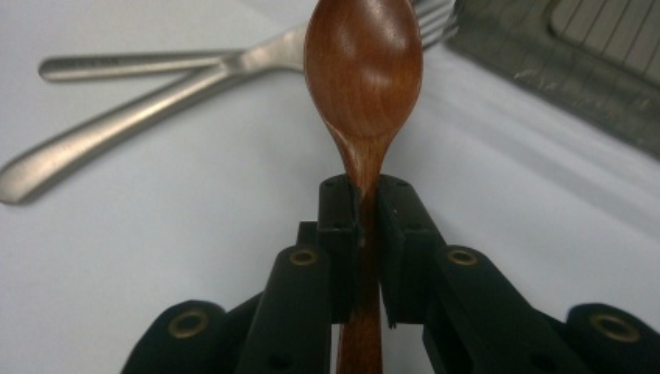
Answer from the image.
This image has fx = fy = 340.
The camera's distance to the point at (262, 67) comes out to 16 cm.
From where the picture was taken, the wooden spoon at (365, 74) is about 10 cm away.
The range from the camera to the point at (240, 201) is 14 cm.
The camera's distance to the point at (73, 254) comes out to 13 cm.
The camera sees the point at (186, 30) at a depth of 17 cm.
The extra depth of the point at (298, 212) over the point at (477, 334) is 9 cm.
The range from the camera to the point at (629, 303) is 13 cm.
